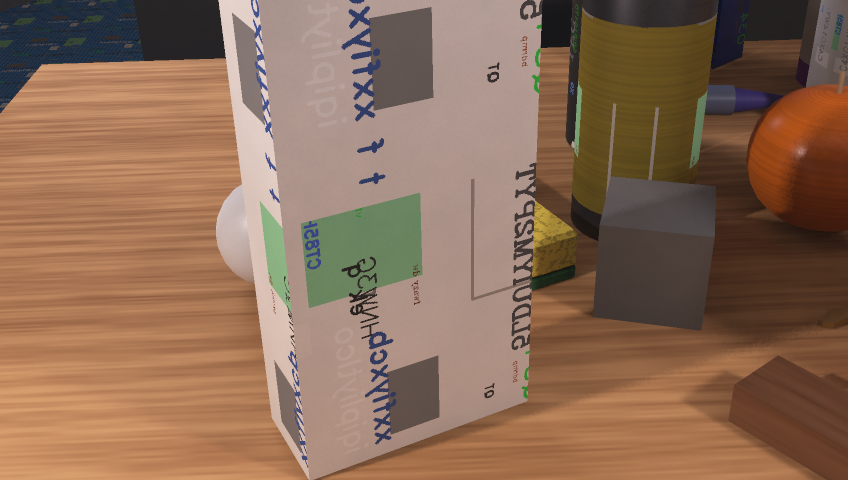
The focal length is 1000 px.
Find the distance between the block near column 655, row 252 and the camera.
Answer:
40.8 centimeters
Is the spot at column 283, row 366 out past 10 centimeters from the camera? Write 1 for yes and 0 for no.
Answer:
1
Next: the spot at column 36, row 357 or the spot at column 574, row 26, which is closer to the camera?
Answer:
the spot at column 36, row 357
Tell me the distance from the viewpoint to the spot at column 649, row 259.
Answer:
41.0 centimeters
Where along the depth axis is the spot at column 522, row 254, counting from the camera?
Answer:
34.7 centimeters
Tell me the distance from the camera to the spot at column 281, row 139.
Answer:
28.4 centimeters
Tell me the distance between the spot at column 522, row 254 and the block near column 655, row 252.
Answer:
8.5 centimeters
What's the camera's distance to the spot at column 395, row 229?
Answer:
31.7 centimeters
